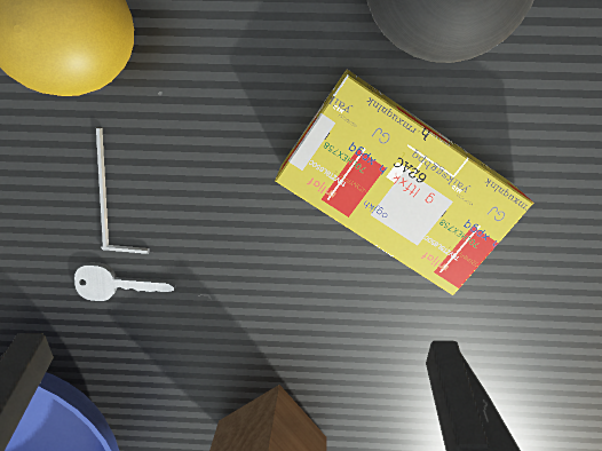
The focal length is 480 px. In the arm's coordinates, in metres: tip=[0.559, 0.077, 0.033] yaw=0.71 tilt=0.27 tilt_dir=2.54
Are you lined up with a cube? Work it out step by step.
Cube: at (267, 443)
Where the gripper would land: (293, 180)
Error right in the picture ~ -0.006 m
Error up in the picture ~ -0.127 m
Picture right, in the arm's axes = (cos(yaw), sin(yaw)) = (cos(0.71), sin(0.71)) = (0.758, 0.652)
Picture up, in the arm's axes = (-sin(yaw), cos(yaw)) = (-0.652, 0.758)
Move = error right * picture right + error up * picture up = -0.006 * (0.758, 0.652) + (-0.127) * (-0.652, 0.758) = (0.078, -0.100) m
Goal = tip + move = (0.559, 0.077) + (0.078, -0.100) = (0.637, -0.023) m
Length of the move = sqrt(0.078**2 + (-0.100)**2) = 0.127 m
Lined up (within 0.02 m)? 0.127 >= 0.02, so no
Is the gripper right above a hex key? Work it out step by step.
Hex key: at (103, 202)
Where the gripper would land: (293, 180)
Error right in the picture ~ -0.097 m
Error up in the picture ~ -0.017 m
Picture right, in the arm's axes = (cos(yaw), sin(yaw)) = (cos(0.71), sin(0.71)) = (0.758, 0.652)
Picture up, in the arm's axes = (-sin(yaw), cos(yaw)) = (-0.652, 0.758)
Move = error right * picture right + error up * picture up = -0.097 * (0.758, 0.652) + (-0.017) * (-0.652, 0.758) = (-0.062, -0.076) m
Goal = tip + move = (0.559, 0.077) + (-0.062, -0.076) = (0.497, 0.001) m
Length of the move = sqrt((-0.062)**2 + (-0.076)**2) = 0.098 m
Lined up (within 0.02 m)? 0.098 >= 0.02, so no
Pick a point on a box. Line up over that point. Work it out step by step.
Box: at (401, 184)
Where the gripper would land: (293, 180)
Error right in the picture ~ 0.051 m
Error up in the picture ~ 0.009 m
Picture right, in the arm's axes = (cos(yaw), sin(yaw)) = (cos(0.71), sin(0.71)) = (0.758, 0.652)
Picture up, in the arm's axes = (-sin(yaw), cos(yaw)) = (-0.652, 0.758)
Move = error right * picture right + error up * picture up = 0.051 * (0.758, 0.652) + 0.009 * (-0.652, 0.758) = (0.033, 0.040) m
Goal = tip + move = (0.559, 0.077) + (0.033, 0.040) = (0.592, 0.117) m
Length of the move = sqrt(0.033**2 + 0.040**2) = 0.052 m
Already lined up (within 0.02 m)? 0.052 >= 0.02, so no
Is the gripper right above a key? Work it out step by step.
Key: at (108, 282)
Where the gripper would land: (293, 180)
Error right in the picture ~ -0.099 m
Error up in the picture ~ -0.063 m
Picture right, in the arm's axes = (cos(yaw), sin(yaw)) = (cos(0.71), sin(0.71)) = (0.758, 0.652)
Picture up, in the arm's axes = (-sin(yaw), cos(yaw)) = (-0.652, 0.758)
Move = error right * picture right + error up * picture up = -0.099 * (0.758, 0.652) + (-0.063) * (-0.652, 0.758) = (-0.034, -0.112) m
Goal = tip + move = (0.559, 0.077) + (-0.034, -0.112) = (0.525, -0.035) m
Length of the move = sqrt((-0.034)**2 + (-0.112)**2) = 0.117 m
Lined up (within 0.02 m)? 0.117 >= 0.02, so no
